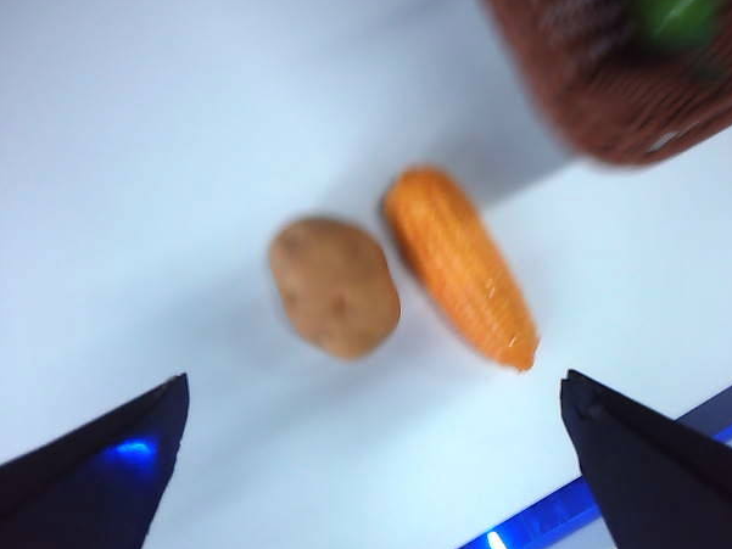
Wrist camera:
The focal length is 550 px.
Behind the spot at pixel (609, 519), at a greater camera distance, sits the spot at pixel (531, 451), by 1.1 inches.
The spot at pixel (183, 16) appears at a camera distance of 16.1 inches.
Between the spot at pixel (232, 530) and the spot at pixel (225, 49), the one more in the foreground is the spot at pixel (232, 530).
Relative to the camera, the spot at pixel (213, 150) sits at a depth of 15.1 inches.
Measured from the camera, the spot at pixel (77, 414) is 13.7 inches away.
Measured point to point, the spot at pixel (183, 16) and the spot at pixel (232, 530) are 16.0 inches apart.
